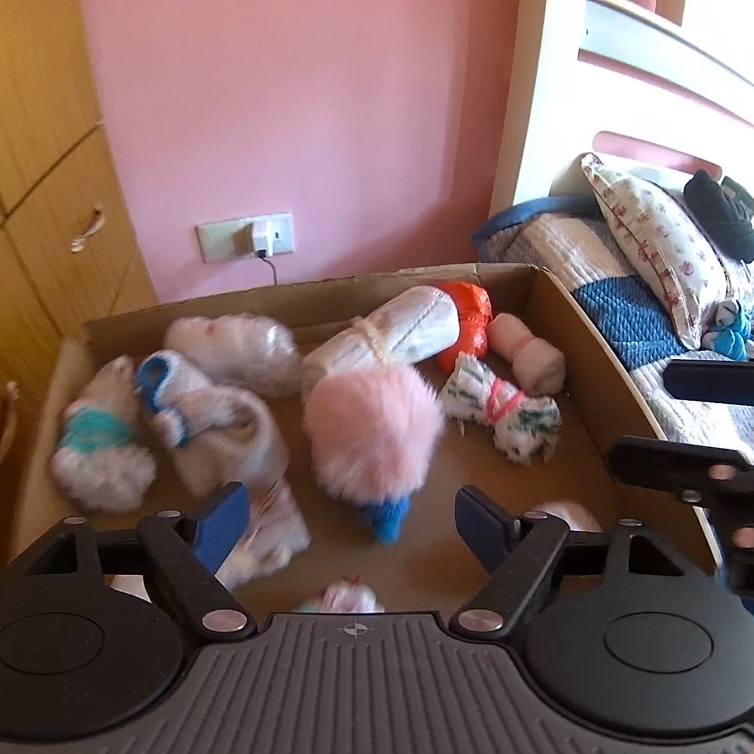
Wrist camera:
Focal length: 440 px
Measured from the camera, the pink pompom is 0.177 meters away.
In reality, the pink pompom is 0.062 meters wide.
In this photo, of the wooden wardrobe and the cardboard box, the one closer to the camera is the cardboard box.
